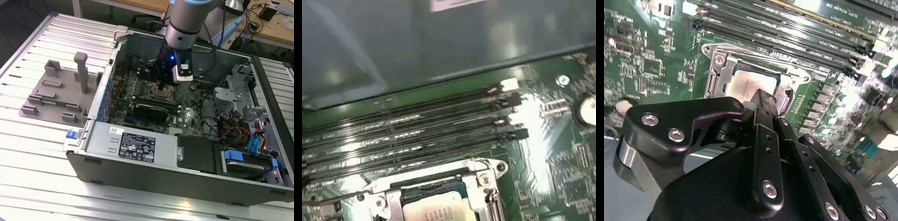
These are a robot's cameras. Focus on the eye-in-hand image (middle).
The Euclidean distance from the metal-framed socket at (488, 203) to the cpu at (436, 214) measures 0.034 m.
In the comparison between pixel (490, 92) and pixel (327, 72), the closer to the camera is pixel (327, 72).
In this image, the depth of the cpu at (436, 214) is roughly 0.172 m.
In this image, the depth of the metal-framed socket at (488, 203) is roughly 0.178 m.
